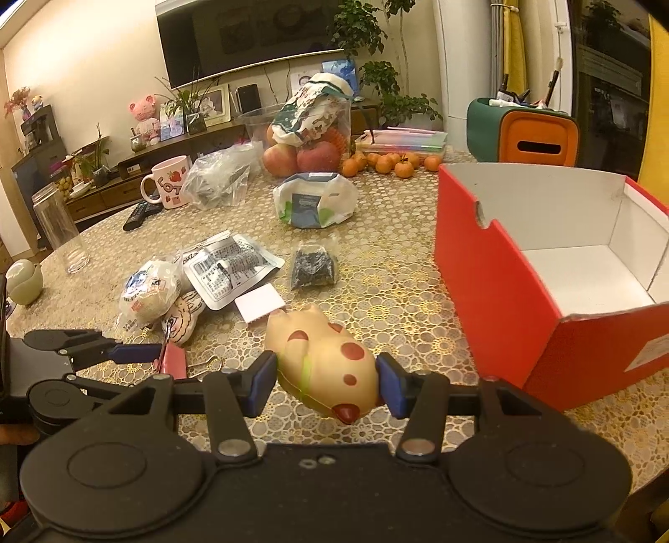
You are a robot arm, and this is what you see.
camera proximity the point at 426,59 vs the point at 219,209: the point at 219,209
excess range of the point at 126,240 relative to the point at 254,407: 42 centimeters
which farther the point at 148,124 or the point at 173,41: the point at 148,124
straight-line distance the point at 426,59 to the point at 148,124: 185 centimeters
the point at 450,151 distance to camera: 59 centimeters
spatial distance the point at 254,407 to the point at 219,209: 50 centimeters
distance from the point at 126,240 to the point at 173,41: 179 centimeters
